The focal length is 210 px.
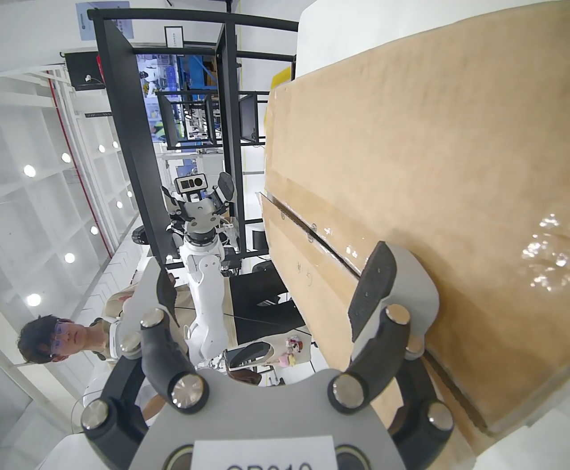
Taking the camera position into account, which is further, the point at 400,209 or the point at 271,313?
the point at 271,313

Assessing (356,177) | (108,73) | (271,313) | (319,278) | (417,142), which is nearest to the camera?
(417,142)

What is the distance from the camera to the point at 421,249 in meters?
0.08

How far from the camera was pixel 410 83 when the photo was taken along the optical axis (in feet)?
0.24

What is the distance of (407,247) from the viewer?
3.46 inches

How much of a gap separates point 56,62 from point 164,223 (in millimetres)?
3669

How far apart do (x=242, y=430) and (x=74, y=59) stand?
4.26m

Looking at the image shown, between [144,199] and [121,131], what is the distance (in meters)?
0.20

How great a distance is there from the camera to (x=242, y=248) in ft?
2.75

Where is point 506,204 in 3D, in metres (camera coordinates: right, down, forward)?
(0.062, -0.008, 0.054)

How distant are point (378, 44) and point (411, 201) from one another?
329 millimetres

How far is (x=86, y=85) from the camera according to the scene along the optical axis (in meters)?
2.65

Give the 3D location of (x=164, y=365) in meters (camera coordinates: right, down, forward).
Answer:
(-0.033, 0.038, 0.061)

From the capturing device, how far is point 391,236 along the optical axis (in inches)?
3.77

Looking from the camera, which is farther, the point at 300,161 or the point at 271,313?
the point at 271,313

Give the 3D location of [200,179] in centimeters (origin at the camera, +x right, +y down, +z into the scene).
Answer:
(-17.3, -11.4, 47.0)

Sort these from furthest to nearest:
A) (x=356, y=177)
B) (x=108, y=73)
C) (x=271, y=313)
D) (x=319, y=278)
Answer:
1. (x=271, y=313)
2. (x=108, y=73)
3. (x=319, y=278)
4. (x=356, y=177)

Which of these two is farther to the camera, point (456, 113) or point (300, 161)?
point (300, 161)

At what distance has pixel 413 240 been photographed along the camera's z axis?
0.09 m

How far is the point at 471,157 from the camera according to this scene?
61 mm

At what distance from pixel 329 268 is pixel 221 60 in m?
1.02

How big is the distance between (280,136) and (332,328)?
18.2 centimetres

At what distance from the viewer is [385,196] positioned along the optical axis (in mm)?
96
